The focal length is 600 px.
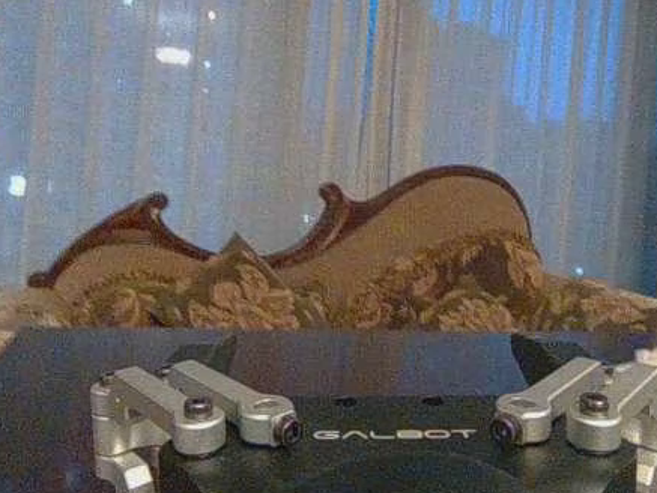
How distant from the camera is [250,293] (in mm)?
1621

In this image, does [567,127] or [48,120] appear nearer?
[48,120]

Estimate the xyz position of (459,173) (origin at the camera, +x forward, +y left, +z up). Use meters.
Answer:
(2.132, -0.476, 0.266)

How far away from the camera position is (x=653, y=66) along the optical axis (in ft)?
10.189

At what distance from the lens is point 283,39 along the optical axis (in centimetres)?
252.8

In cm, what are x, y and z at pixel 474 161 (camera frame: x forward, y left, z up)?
(286.2, -71.4, 41.7)

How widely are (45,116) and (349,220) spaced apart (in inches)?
50.37

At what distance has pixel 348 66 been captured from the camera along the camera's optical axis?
262.2cm

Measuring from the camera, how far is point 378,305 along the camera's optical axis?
1796 mm

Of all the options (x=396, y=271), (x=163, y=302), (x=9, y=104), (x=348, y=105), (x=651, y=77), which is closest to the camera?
(x=163, y=302)

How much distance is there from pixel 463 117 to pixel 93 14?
1.700m

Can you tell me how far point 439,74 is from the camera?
2779 mm

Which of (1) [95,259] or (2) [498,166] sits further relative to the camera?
(2) [498,166]

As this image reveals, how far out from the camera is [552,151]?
298.3 cm

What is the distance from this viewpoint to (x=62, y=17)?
2281mm

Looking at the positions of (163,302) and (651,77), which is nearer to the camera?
(163,302)

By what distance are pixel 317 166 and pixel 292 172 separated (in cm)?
11.9

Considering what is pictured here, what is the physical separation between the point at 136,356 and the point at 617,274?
309.3 cm

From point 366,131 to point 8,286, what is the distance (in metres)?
1.614

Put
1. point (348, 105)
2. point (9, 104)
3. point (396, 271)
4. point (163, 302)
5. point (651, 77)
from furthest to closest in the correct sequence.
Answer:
point (651, 77), point (348, 105), point (9, 104), point (396, 271), point (163, 302)

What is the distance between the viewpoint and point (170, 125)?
2463 millimetres

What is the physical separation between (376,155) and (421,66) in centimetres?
48.2

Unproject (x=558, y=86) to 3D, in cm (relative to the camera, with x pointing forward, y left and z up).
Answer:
(296.6, -118.5, 82.5)
